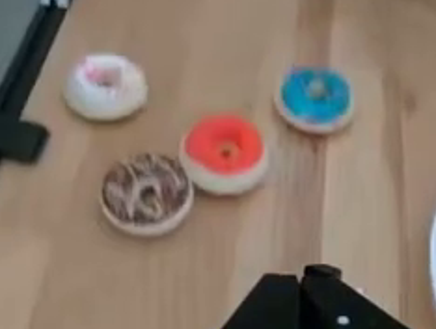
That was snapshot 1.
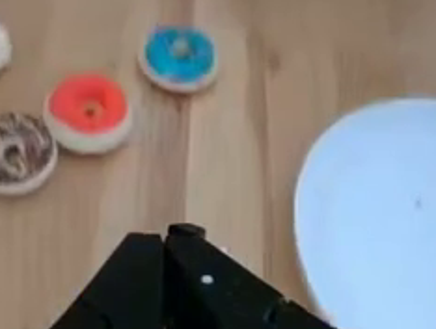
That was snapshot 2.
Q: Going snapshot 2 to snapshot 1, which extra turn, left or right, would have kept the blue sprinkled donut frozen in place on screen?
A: right
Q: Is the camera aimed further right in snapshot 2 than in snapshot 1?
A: yes
